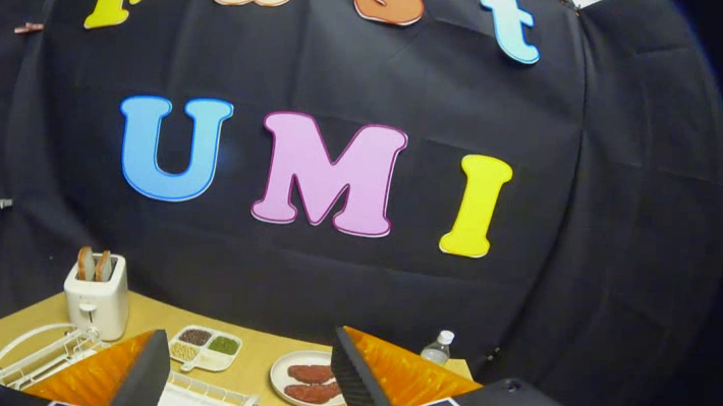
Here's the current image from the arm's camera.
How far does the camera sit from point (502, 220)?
Approx. 889 mm.
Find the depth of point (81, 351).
Approx. 439 mm.
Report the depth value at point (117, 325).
Approx. 538 mm.
